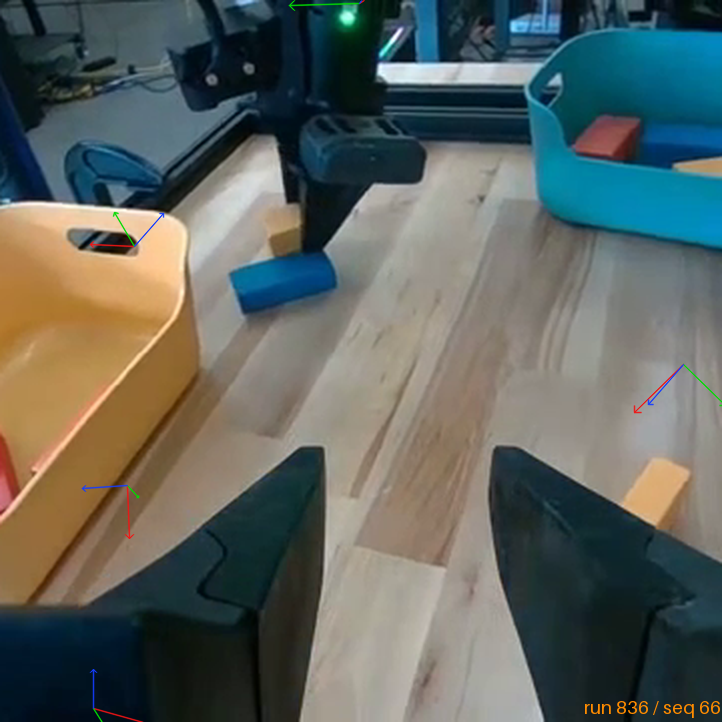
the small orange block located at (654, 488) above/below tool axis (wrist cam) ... 63 mm down
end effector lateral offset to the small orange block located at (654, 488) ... 95 mm right
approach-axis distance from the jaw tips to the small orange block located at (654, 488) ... 103 mm
